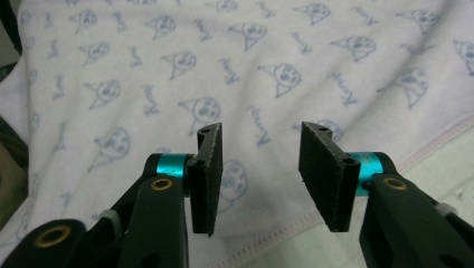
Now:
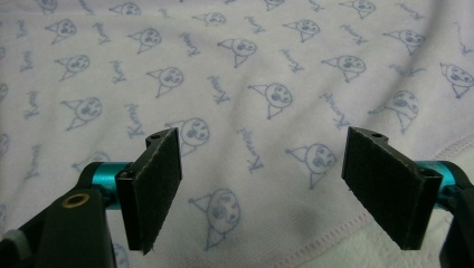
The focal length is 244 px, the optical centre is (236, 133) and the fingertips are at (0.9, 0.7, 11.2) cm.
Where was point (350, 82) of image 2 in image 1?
[359, 61]
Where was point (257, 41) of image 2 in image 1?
[267, 25]
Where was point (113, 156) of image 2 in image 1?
[130, 132]
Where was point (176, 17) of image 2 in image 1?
[189, 4]
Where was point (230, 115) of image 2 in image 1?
[240, 94]
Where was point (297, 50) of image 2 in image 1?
[307, 33]
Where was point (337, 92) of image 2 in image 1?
[345, 71]
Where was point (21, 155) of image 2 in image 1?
[50, 131]
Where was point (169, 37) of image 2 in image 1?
[182, 23]
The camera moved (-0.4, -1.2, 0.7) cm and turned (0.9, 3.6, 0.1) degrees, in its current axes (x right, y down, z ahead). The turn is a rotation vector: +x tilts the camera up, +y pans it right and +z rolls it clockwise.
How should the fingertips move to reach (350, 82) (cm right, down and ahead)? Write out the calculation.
In image 1: (359, 61)
Lens distortion: small
Without the rotation = (359, 61) rotated by (-0.9, -3.6, -0.1) degrees = (340, 67)
Disparity in y = 67 - 82 = -15 px
Pixels from centre = 67 - 133 = -66 px
Depth = (focal length × move down - pixels from centre × move ahead) / disparity = (244 × (-1.2) - (-66) × 0.7) / (-15) = (-292.8 - (-46.2)) / (-15) = -246.6 / (-15) = 16.4 cm
Right of the camera = (x - centre x) × depth / focal length = (350 - 236) × 16.4 / 244 = 7.7 cm
Down from the camera = (y - centre y) × depth / focal length = (82 - 133) × 16.4 / 244 = -3.4 cm
From the fingertips = (right, down, depth) - fingertips = (7.7, -3.4, 16.4) - (0.9, 0.7, 11.2) = (6.8, -4.1, 5.2) cm
Between the fingers? no
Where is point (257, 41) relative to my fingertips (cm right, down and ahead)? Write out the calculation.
In image 1: (267, 25)
Lens distortion: small
Without the rotation = (267, 25) rotated by (-0.9, -3.6, -0.1) degrees = (251, 30)
Disparity in y = 30 - 41 = -11 px
Pixels from centre = 30 - 133 = -103 px
Depth = (focal length × move down - pixels from centre × move ahead) / disparity = (244 × (-1.2) - (-103) × 0.7) / (-11) = (-292.8 - (-72.1)) / (-11) = -220.7 / (-11) = 20.1 cm
Right of the camera = (x - centre x) × depth / focal length = (257 - 236) × 20.1 / 244 = 1.7 cm
Down from the camera = (y - centre y) × depth / focal length = (41 - 133) × 20.1 / 244 = -7.6 cm
From the fingertips = (right, down, depth) - fingertips = (1.7, -7.6, 20.1) - (0.9, 0.7, 11.2) = (0.8, -8.3, 8.9) cm
Between the fingers? no
